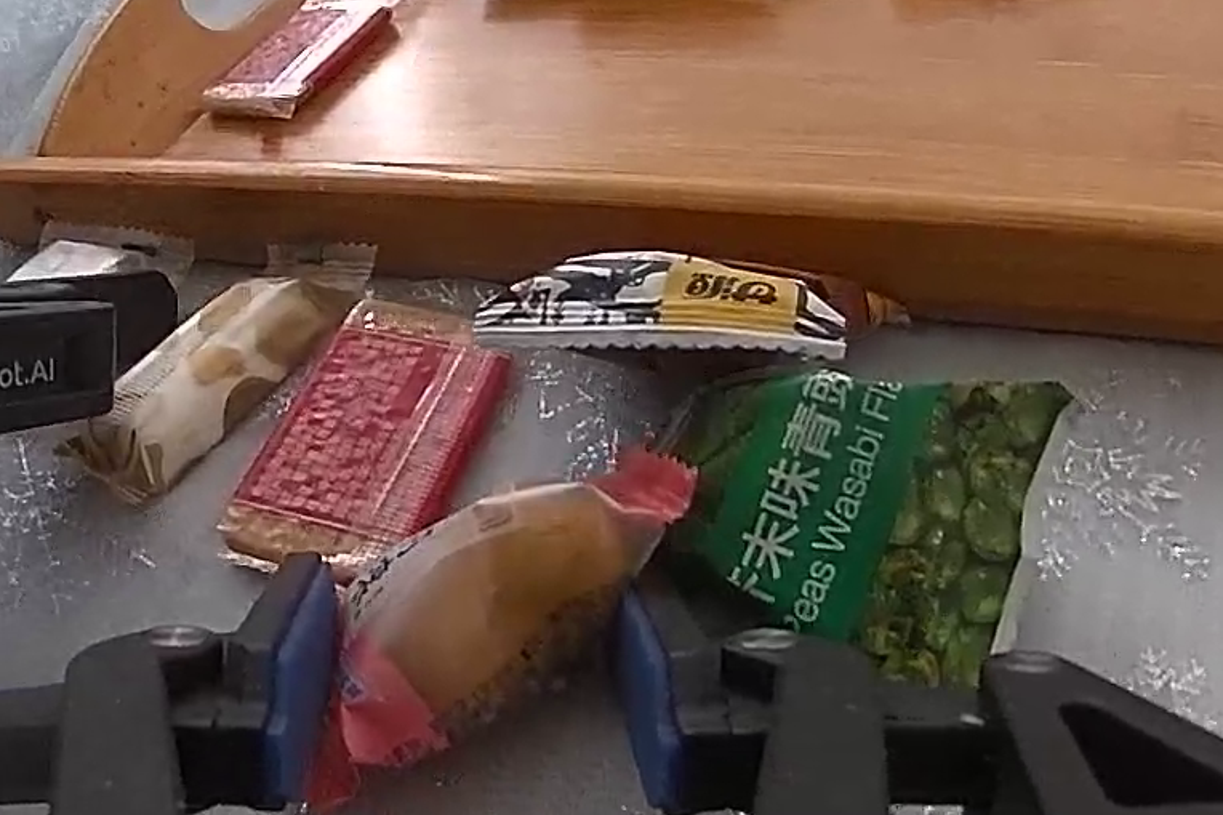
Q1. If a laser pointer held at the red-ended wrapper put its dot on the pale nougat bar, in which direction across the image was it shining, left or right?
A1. left

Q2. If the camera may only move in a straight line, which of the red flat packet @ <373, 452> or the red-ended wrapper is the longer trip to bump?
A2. the red flat packet

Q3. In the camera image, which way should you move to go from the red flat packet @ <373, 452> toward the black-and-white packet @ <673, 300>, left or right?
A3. right

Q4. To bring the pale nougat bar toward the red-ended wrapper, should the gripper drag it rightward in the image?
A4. yes

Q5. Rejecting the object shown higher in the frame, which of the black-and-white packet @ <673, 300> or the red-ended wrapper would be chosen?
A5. the red-ended wrapper

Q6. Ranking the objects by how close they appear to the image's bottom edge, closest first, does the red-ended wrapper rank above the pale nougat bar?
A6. yes

